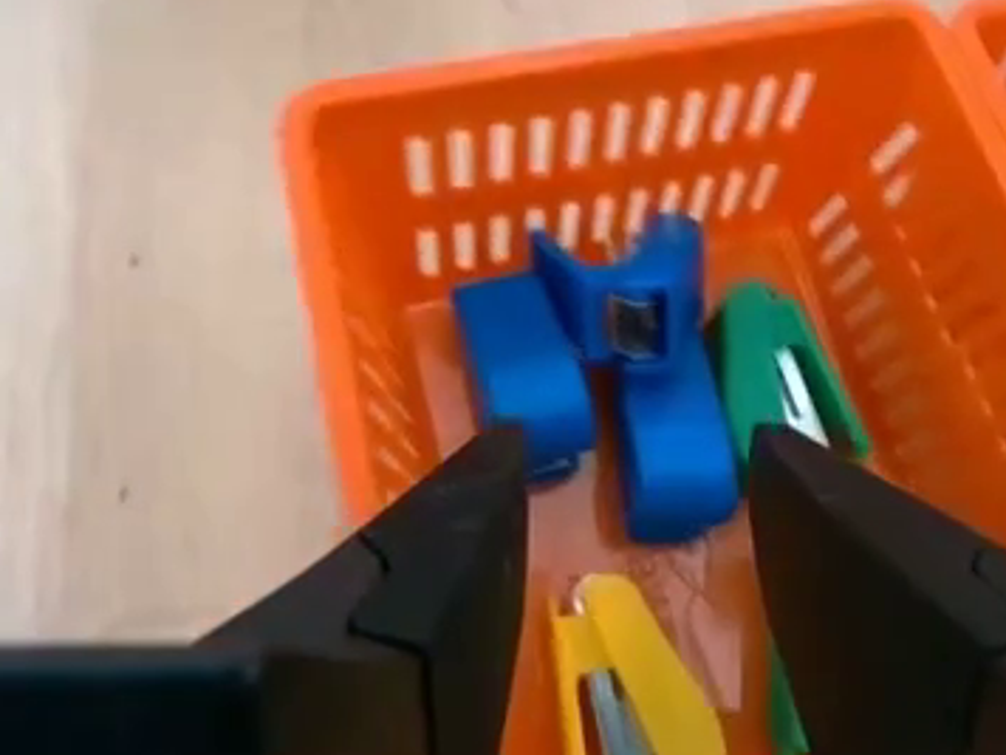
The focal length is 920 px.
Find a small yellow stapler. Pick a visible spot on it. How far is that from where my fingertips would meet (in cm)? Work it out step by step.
Where the fingertips would meet: at (652, 468), depth ≈ 10.9 cm
Small yellow stapler: at (659, 730), depth ≈ 14.8 cm
Ahead = object depth - fingertip depth = 14.8 - 10.9 = 3.9 cm
Right of the fingertips ≈ 0.5 cm
Down from the fingertips ≈ 4.9 cm
Distance = sqrt(ahead^2 + right^2 + down^2) = sqrt(3.9^2 + 0.5^2 + 4.9^2) = 6.3 cm
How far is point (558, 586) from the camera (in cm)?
16.9
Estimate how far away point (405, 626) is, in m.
0.06
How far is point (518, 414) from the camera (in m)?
0.16
